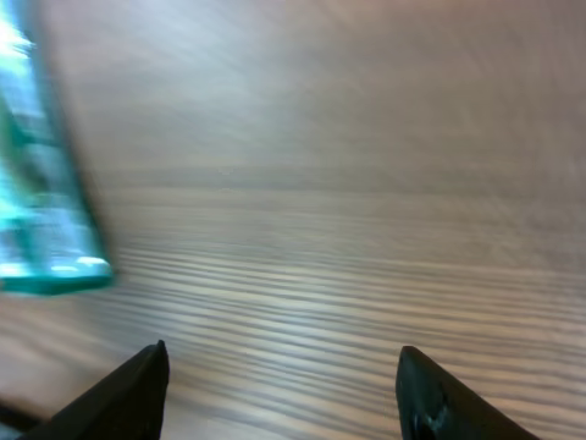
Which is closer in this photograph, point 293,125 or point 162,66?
point 293,125

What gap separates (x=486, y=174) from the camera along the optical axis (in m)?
0.183

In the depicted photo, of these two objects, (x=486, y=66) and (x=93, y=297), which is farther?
(x=93, y=297)

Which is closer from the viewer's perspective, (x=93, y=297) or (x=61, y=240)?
(x=61, y=240)

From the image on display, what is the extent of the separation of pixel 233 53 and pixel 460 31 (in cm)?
11.4

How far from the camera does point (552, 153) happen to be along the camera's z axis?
0.559ft

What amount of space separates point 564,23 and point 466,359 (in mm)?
163

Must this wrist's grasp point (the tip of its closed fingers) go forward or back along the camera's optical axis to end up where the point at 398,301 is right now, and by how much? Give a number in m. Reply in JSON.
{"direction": "forward", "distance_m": 0.125}

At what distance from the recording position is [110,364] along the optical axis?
0.357 m

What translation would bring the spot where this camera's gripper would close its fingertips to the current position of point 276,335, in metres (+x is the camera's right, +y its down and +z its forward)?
(-0.008, 0.042, 0.169)

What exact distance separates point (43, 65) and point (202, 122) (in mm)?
136

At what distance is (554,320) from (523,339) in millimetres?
17

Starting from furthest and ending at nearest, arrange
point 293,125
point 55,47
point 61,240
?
point 61,240 → point 55,47 → point 293,125

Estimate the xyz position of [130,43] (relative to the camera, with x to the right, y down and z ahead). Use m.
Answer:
(-0.101, -0.109, 0.241)

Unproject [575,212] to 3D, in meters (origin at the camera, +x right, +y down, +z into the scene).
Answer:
(0.122, -0.003, 0.173)

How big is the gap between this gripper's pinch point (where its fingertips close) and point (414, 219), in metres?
0.131

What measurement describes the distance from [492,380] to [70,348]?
0.367m

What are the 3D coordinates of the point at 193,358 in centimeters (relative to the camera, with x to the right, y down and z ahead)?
(-7.8, 10.8, 30.6)

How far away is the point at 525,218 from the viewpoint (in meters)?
0.182

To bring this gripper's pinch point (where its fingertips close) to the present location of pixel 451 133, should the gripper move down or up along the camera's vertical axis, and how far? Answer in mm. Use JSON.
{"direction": "up", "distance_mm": 74}

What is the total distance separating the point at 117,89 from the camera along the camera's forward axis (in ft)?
0.841

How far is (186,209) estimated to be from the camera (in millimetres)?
263

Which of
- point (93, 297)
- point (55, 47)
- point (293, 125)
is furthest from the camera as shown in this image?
point (93, 297)

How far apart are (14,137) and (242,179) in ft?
0.600

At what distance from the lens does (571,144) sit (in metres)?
0.167

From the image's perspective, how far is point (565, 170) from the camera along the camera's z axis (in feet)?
0.559

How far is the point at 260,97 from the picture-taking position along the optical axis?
0.711 feet
